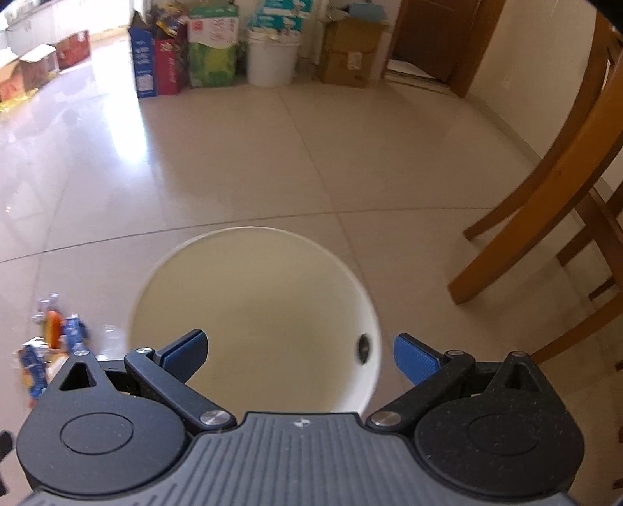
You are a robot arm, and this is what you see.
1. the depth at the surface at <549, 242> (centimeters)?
91.7 centimeters
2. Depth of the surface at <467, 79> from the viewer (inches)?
63.3 inches
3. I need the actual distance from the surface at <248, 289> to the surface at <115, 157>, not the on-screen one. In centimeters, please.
75.8 centimeters
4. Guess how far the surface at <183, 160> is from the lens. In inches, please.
30.8 inches
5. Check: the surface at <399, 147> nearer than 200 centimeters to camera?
Yes
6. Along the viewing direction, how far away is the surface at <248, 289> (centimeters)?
37.7 centimeters
